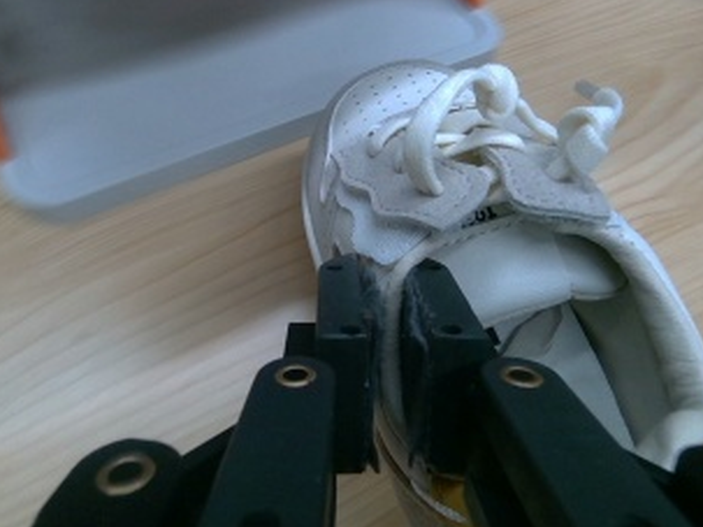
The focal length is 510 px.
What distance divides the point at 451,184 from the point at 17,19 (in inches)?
9.62

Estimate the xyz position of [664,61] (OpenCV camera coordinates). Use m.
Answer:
(0.167, -0.108, 0.276)

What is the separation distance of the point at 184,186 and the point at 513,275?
0.148 meters

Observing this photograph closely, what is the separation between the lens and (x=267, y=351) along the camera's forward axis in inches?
7.00

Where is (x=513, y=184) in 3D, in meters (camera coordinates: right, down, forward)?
(0.034, -0.017, 0.109)

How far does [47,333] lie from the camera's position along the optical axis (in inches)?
6.85

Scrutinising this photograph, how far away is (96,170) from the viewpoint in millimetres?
200

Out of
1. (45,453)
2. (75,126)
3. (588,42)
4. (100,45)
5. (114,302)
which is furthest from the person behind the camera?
(588,42)

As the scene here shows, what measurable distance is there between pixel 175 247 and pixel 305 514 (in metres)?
0.162

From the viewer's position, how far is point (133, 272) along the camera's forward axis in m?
0.189

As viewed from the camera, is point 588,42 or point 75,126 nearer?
point 75,126

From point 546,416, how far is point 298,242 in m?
0.148

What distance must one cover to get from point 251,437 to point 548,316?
4.33 inches

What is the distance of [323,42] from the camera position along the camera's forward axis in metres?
0.248

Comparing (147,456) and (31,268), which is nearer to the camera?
(147,456)

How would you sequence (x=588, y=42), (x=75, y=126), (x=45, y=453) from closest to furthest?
(x=45, y=453) → (x=75, y=126) → (x=588, y=42)

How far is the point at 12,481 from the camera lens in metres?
0.150

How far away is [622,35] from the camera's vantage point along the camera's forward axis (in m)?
0.284

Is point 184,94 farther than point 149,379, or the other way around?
point 184,94

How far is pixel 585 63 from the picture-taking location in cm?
27.0

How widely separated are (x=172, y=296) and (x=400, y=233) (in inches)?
4.15

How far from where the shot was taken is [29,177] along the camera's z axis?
7.59 inches

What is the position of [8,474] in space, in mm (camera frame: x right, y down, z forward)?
(-107, 66, 151)
